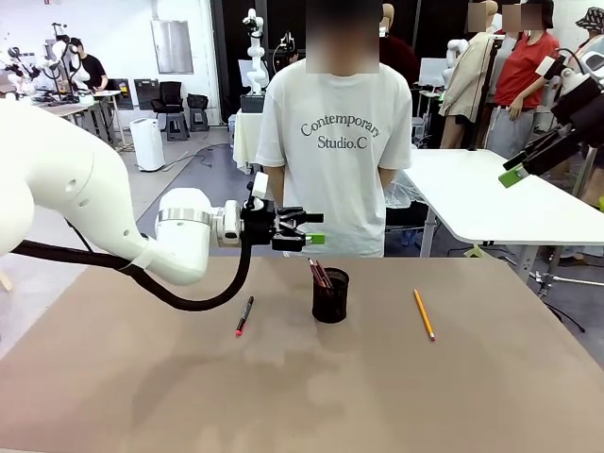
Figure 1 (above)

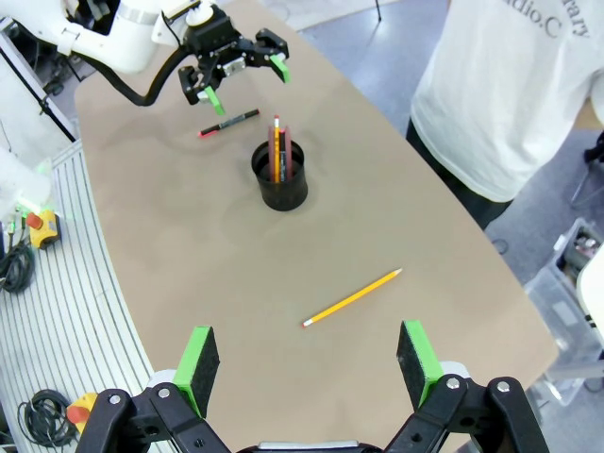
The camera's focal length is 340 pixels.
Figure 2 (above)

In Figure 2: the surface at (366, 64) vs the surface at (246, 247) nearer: The surface at (246, 247).
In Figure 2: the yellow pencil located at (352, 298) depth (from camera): 0.520 m.
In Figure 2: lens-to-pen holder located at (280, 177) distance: 0.552 m.
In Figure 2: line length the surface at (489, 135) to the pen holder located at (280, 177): 0.399 m.
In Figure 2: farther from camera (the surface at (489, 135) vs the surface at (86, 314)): The surface at (86, 314).
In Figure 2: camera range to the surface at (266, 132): 0.654 m.
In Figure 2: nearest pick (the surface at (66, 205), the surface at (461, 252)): The surface at (461, 252).
